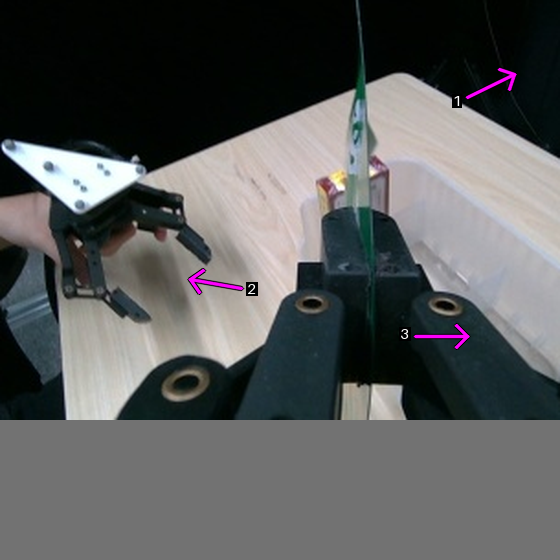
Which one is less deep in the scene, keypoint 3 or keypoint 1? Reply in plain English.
That would be keypoint 3.
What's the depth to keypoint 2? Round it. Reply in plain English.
Estimated at 45 cm.
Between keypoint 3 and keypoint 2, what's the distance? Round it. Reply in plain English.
It's about 42 cm.
